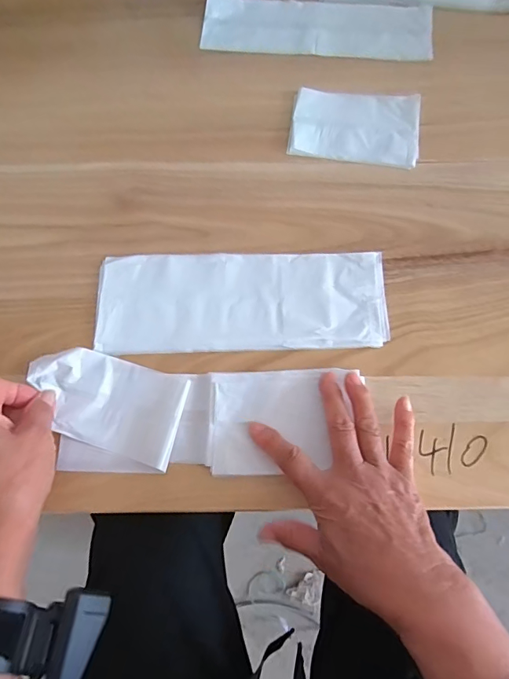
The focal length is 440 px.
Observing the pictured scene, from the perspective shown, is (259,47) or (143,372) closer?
(143,372)

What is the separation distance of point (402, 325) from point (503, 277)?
10.4 centimetres

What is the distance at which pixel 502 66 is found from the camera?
0.459m

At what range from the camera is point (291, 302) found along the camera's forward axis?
0.392 meters

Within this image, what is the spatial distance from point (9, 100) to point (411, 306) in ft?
1.519

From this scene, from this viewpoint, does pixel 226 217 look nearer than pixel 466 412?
No

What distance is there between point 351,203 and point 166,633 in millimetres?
402

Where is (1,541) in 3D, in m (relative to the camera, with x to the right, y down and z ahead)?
(-0.157, 0.125, 0.275)

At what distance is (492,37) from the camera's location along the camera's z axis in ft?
1.552

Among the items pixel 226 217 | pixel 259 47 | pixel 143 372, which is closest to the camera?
pixel 143 372

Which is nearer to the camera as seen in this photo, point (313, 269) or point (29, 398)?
point (29, 398)

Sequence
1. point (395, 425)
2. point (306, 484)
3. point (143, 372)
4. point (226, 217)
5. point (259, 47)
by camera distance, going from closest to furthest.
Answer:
1. point (306, 484)
2. point (395, 425)
3. point (143, 372)
4. point (226, 217)
5. point (259, 47)

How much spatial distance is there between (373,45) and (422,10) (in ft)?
0.234

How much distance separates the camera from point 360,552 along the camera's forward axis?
11.10 inches

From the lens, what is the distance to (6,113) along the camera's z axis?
464mm

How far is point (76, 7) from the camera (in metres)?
0.511

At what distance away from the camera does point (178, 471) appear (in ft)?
1.160

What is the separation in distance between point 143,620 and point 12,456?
0.164 meters

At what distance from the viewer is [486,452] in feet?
1.170

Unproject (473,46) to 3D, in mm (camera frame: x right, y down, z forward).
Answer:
(233, -311, 470)

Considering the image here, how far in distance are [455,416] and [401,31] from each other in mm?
416

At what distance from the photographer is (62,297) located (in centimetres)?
40.3

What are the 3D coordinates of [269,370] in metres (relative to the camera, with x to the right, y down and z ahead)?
(0.012, 0.026, 0.378)
